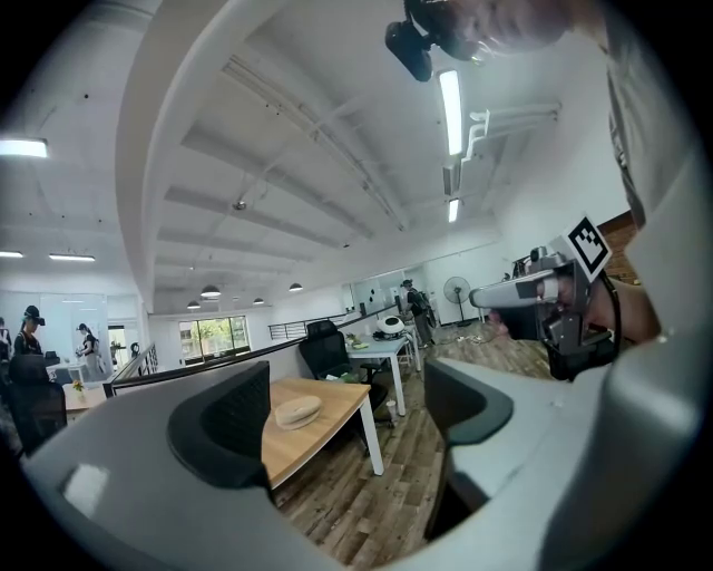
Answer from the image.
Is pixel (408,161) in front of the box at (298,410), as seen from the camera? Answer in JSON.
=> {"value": false}
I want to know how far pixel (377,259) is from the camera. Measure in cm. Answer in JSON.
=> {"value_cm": 607.2}
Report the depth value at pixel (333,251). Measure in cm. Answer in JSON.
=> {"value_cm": 682.4}
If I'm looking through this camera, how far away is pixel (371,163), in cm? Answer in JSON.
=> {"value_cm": 250.7}
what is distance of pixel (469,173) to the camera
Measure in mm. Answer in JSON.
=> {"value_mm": 2731}
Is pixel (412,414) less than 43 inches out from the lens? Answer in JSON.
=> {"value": false}
